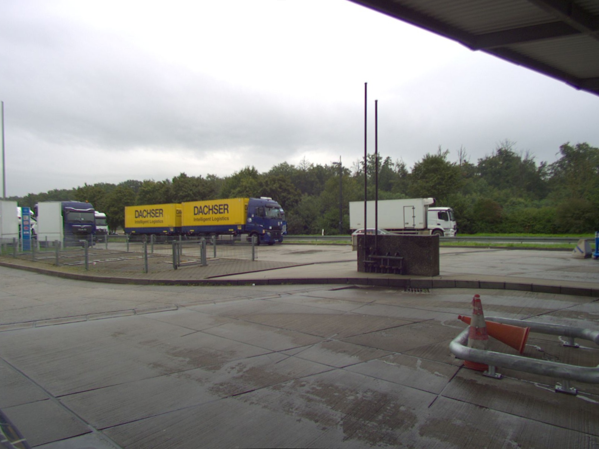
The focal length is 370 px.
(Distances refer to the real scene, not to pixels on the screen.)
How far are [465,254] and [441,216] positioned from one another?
16.5 metres

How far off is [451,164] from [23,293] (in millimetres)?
44929

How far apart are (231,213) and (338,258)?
1659 centimetres

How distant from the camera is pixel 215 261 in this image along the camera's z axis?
46.8ft

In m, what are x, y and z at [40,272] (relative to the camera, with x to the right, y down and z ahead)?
(-9.06, 1.64, 12.73)

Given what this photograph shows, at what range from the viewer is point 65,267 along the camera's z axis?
42.6 feet

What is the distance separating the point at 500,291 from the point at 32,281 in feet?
41.2

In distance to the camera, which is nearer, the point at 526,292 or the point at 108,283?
the point at 526,292

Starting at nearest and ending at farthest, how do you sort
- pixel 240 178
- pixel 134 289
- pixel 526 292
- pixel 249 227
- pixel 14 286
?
pixel 526 292 < pixel 134 289 < pixel 14 286 < pixel 249 227 < pixel 240 178

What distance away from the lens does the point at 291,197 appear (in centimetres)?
5436

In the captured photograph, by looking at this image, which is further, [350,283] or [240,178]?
[240,178]

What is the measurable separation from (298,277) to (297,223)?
4066 centimetres

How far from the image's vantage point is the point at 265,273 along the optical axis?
10.7m

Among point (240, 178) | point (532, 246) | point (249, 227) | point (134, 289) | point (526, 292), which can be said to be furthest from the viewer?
point (240, 178)

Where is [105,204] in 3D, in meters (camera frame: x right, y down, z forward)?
(-36.21, -3.56, 68.00)

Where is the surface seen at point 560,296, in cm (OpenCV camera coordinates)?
(524, 140, 775)

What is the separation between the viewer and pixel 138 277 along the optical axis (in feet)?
34.3

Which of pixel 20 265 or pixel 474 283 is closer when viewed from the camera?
pixel 474 283

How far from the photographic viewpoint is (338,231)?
155 ft

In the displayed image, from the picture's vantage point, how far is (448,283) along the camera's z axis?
29.6 feet

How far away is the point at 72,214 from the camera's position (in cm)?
2855

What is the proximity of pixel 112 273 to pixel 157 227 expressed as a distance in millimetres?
27303

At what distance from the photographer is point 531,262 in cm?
1494
